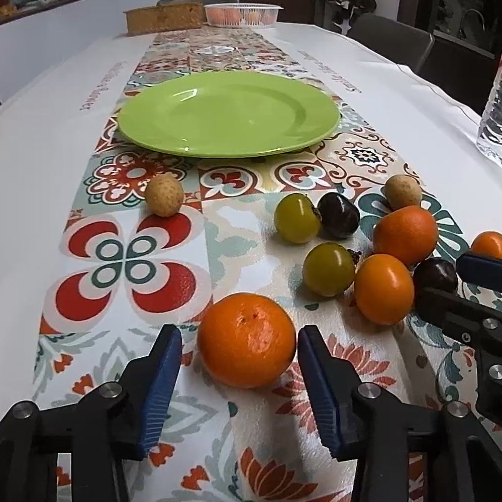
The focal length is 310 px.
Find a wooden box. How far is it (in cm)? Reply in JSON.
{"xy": [165, 18], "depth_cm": 76.2}
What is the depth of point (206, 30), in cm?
75.6
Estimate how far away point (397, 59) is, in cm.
58.4
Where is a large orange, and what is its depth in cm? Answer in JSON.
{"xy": [246, 339], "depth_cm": 11.0}
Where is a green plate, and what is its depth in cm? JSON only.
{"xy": [228, 113], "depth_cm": 29.3}
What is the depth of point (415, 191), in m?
0.18
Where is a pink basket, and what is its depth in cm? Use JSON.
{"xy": [243, 15], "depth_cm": 76.0}
